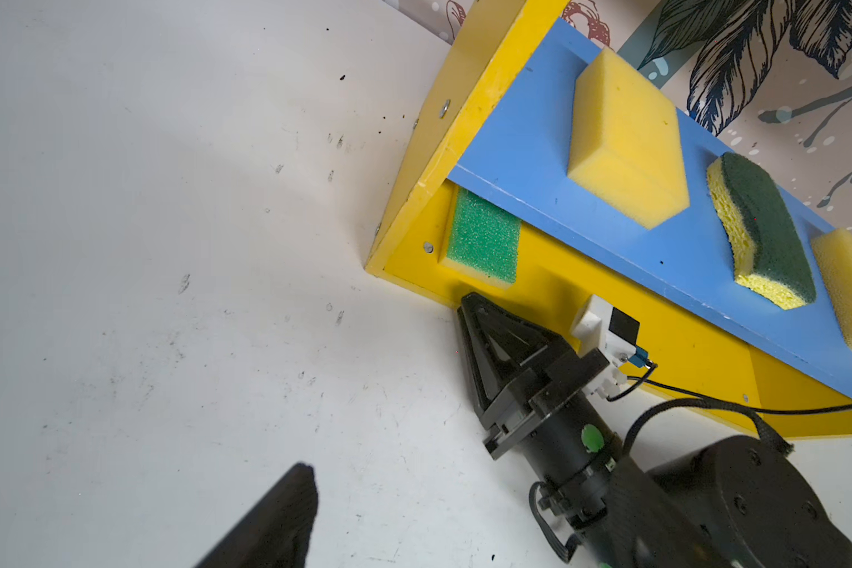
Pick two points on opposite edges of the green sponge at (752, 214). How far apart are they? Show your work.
True span ≈ 12.3 cm
Edge pixels: (732, 153), (784, 308)
Apparent span = √((784 - 732)² + (308 - 153)²) = 163 px
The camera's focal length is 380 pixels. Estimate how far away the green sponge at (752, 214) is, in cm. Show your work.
Distance = focal length × true span / apparent span = 380 × 12.3 / 163 = 28.7 cm
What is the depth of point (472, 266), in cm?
31.7
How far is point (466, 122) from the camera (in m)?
0.169
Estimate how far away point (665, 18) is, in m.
0.456
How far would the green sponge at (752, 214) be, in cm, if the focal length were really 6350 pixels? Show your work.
Distance = focal length × true span / apparent span = 6350 × 12.3 / 163 = 479.2 cm
